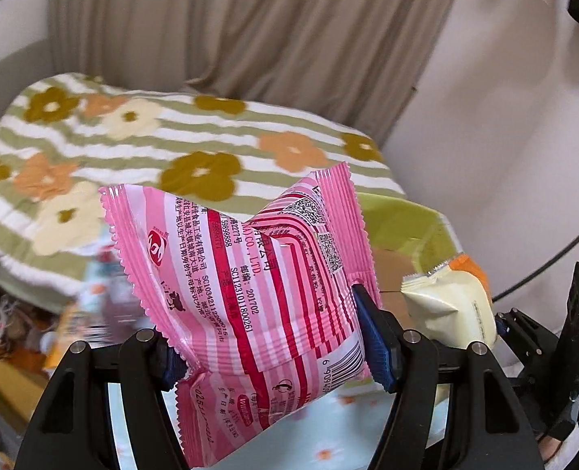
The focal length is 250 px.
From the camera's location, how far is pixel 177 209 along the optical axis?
0.252 feet

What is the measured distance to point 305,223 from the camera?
10.0 centimetres

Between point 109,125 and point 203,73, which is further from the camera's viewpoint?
point 203,73

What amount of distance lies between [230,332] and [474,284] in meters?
0.13

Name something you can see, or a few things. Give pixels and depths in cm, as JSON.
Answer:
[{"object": "flowered striped blanket", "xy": [137, 137], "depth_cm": 78.2}, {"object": "pink striped snack packet", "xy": [255, 283], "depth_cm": 8.1}]

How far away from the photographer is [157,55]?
86.6 centimetres

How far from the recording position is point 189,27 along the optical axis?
79.0 cm

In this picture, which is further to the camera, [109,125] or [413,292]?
[109,125]

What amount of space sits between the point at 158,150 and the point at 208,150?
0.621 feet

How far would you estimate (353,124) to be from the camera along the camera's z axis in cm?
135.6

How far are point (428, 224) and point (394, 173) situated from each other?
3.087 ft

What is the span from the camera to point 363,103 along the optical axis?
4.098 ft

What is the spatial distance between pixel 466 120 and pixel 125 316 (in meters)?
1.26

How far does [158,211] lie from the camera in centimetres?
7.5

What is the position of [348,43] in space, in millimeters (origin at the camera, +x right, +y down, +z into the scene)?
(317, -974, 970)

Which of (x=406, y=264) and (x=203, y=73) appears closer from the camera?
(x=406, y=264)

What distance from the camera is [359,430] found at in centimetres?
27.9

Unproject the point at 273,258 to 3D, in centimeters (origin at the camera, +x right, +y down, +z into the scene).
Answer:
(-0.6, 0.8, 8.4)
